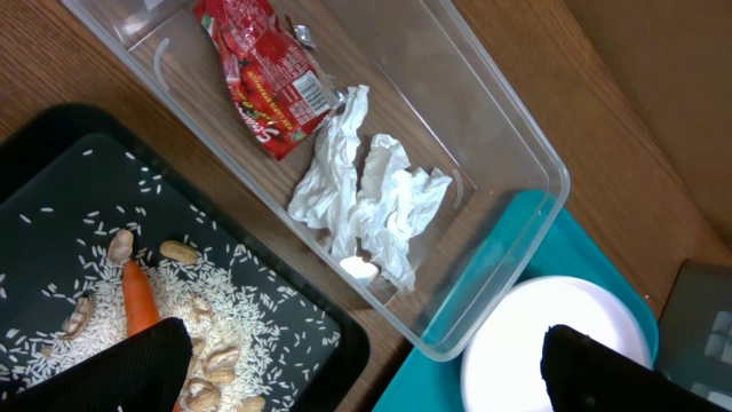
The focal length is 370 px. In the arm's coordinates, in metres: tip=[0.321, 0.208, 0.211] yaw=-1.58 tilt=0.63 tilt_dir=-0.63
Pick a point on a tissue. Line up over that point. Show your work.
Tissue: pixel (324, 199)
Where the gripper would land: (257, 259)
Offset right in the picture ≈ 0.048 m
Offset up in the picture ≈ 0.048 m
Picture right, in the arm's axes = (cos(yaw), sin(yaw)) = (cos(-1.58), sin(-1.58)) = (-0.009, -1.000)
Picture up, in the arm's axes = (-sin(yaw), cos(yaw)) = (1.000, -0.009)
Move = offset right · picture right + offset up · picture up = 0.048 · (-0.009, -1.000) + 0.048 · (1.000, -0.009) = (0.048, -0.048) m
Target = tip + move = (0.321, 0.208) + (0.048, -0.048) = (0.369, 0.160) m
Length of the move = √(0.048² + (-0.048)²) = 0.068 m
Lined up before moving (within 0.02 m)? 0.068 ≥ 0.02, so no
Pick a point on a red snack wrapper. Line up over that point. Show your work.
Red snack wrapper: pixel (276, 87)
Where the gripper would land: (257, 259)
Offset right in the picture ≈ 0.007 m
Offset up in the picture ≈ 0.132 m
Picture right, in the arm's axes = (cos(yaw), sin(yaw)) = (cos(-1.58), sin(-1.58)) = (-0.009, -1.000)
Picture up, in the arm's axes = (-sin(yaw), cos(yaw)) = (1.000, -0.009)
Move = offset right · picture right + offset up · picture up = 0.007 · (-0.009, -1.000) + 0.132 · (1.000, -0.009) = (0.132, -0.008) m
Target = tip + move = (0.321, 0.208) + (0.132, -0.008) = (0.453, 0.200) m
Length of the move = √(0.132² + (-0.008)²) = 0.132 m
Lined up before moving (within 0.02 m)? 0.132 ≥ 0.02, so no
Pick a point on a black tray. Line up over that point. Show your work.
Black tray: pixel (44, 165)
Where the gripper would land: (257, 259)
Offset right in the picture ≈ -0.139 m
Offset up in the picture ≈ 0.066 m
Picture right, in the arm's axes = (cos(yaw), sin(yaw)) = (cos(-1.58), sin(-1.58)) = (-0.009, -1.000)
Picture up, in the arm's axes = (-sin(yaw), cos(yaw)) = (1.000, -0.009)
Move = offset right · picture right + offset up · picture up = -0.139 · (-0.009, -1.000) + 0.066 · (1.000, -0.009) = (0.067, 0.138) m
Target = tip + move = (0.321, 0.208) + (0.067, 0.138) = (0.388, 0.346) m
Length of the move = √(0.067² + 0.138²) = 0.153 m
Lined up before moving (within 0.02 m)? 0.153 ≥ 0.02, so no
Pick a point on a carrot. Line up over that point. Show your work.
Carrot: pixel (143, 316)
Where the gripper would land: (257, 259)
Offset right in the picture ≈ -0.076 m
Offset up in the picture ≈ -0.033 m
Picture right, in the arm's axes = (cos(yaw), sin(yaw)) = (cos(-1.58), sin(-1.58)) = (-0.009, -1.000)
Picture up, in the arm's axes = (-sin(yaw), cos(yaw)) = (1.000, -0.009)
Move = offset right · picture right + offset up · picture up = -0.076 · (-0.009, -1.000) + (-0.033) · (1.000, -0.009) = (-0.032, 0.076) m
Target = tip + move = (0.321, 0.208) + (-0.032, 0.076) = (0.289, 0.284) m
Length of the move = √((-0.032)² + 0.076²) = 0.082 m
Lined up before moving (within 0.02 m)? 0.082 ≥ 0.02, so no
